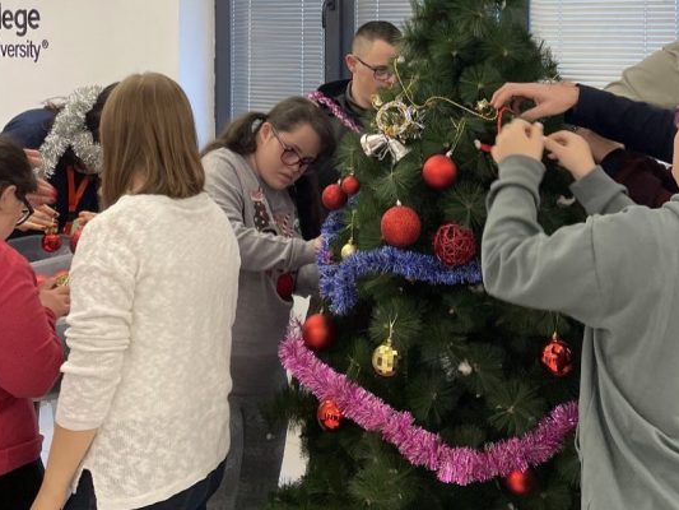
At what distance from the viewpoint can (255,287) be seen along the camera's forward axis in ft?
7.89

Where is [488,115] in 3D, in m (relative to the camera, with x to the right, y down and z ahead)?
(0.28, -0.26, 1.71)

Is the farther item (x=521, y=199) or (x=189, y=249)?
(x=189, y=249)

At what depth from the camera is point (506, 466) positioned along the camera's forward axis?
1732 mm

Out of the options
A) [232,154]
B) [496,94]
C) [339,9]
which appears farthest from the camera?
[339,9]

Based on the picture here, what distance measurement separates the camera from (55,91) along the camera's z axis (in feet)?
17.4

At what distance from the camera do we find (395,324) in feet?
5.71

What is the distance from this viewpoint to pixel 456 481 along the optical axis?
173 centimetres

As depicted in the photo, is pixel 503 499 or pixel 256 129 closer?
pixel 503 499

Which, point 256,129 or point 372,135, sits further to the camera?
point 256,129

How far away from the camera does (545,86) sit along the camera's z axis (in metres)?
1.68

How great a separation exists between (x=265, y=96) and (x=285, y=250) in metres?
2.91

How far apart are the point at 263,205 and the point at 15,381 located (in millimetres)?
845

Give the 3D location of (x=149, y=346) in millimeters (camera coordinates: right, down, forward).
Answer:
(-360, 173, 1744)

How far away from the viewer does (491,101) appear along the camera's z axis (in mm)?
1687

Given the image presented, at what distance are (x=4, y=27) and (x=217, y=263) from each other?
432 centimetres

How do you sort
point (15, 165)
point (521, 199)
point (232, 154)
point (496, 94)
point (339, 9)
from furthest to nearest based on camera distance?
point (339, 9), point (232, 154), point (15, 165), point (496, 94), point (521, 199)

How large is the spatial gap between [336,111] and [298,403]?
113 cm

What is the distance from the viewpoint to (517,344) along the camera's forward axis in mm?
1773

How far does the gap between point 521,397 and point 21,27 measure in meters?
4.63

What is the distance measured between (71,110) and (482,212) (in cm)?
172

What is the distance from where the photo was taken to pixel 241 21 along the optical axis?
16.6 ft

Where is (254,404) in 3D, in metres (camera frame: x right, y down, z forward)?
(-0.23, 0.40, 2.43)
